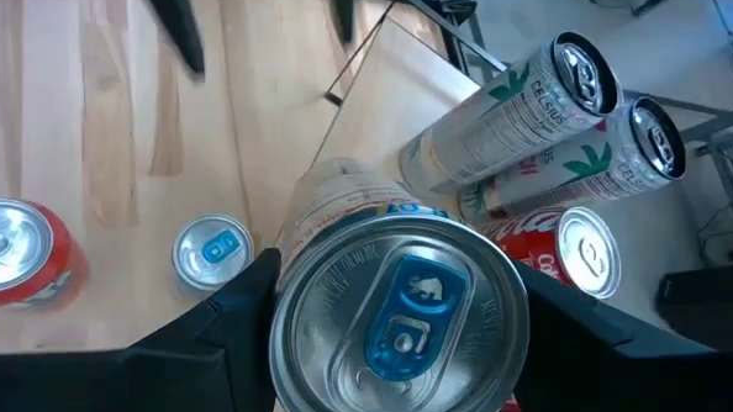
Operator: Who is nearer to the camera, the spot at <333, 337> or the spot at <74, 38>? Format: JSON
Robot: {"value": "spot at <333, 337>"}
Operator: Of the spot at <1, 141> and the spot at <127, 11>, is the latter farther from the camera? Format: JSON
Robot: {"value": true}
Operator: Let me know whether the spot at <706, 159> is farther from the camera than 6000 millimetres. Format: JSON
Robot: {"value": false}
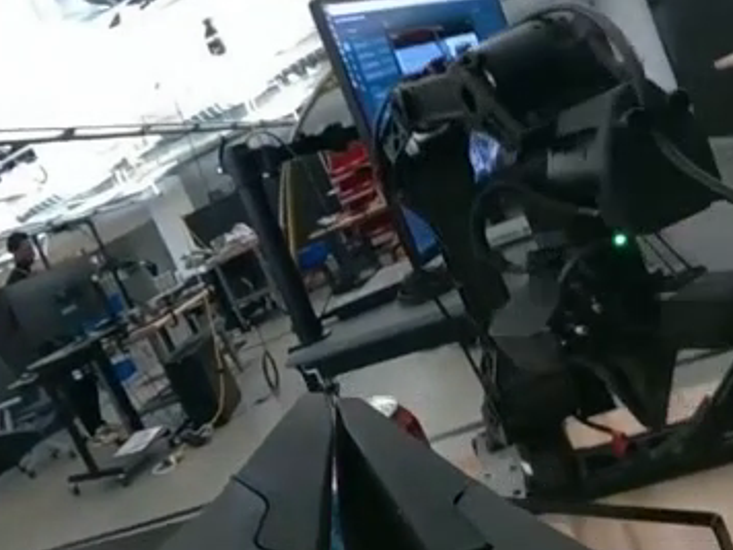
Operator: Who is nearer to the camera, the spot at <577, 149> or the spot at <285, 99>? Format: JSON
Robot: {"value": "spot at <577, 149>"}
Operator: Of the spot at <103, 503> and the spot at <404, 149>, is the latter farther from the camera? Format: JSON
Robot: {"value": false}
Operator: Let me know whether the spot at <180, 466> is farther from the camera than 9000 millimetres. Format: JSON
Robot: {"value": false}
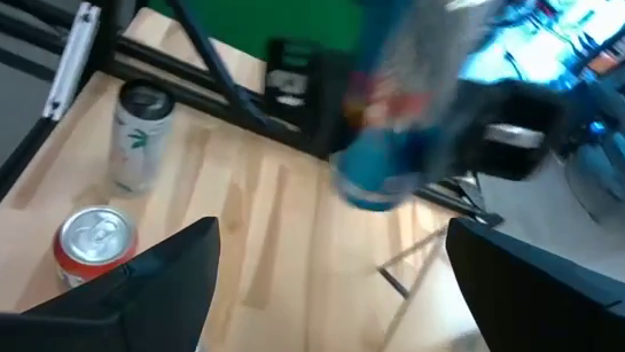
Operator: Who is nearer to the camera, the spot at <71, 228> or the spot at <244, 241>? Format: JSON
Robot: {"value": "spot at <71, 228>"}
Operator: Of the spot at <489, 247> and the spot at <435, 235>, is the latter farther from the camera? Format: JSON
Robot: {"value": true}
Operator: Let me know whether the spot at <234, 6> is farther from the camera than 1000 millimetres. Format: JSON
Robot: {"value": true}
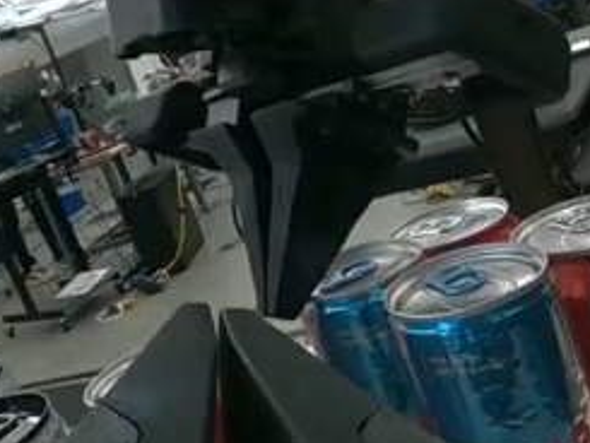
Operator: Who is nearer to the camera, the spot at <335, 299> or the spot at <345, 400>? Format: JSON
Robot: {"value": "spot at <345, 400>"}
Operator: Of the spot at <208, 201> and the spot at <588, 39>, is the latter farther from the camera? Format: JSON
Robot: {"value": false}
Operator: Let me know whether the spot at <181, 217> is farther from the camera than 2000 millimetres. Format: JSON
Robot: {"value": true}
